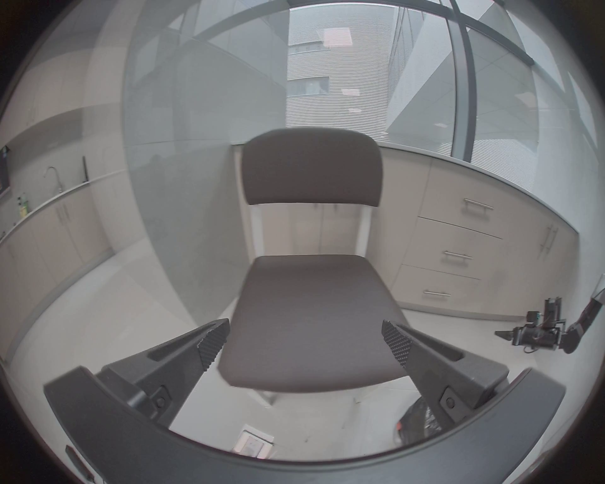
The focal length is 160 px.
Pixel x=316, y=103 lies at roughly 93.0 centimeters from the camera.
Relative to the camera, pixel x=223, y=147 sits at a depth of 57.9 centimeters.
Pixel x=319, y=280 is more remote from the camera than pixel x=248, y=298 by 5.6 centimeters.
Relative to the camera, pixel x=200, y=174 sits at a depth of 51.2 centimeters.
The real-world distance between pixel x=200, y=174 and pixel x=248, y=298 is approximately 48.3 centimeters.
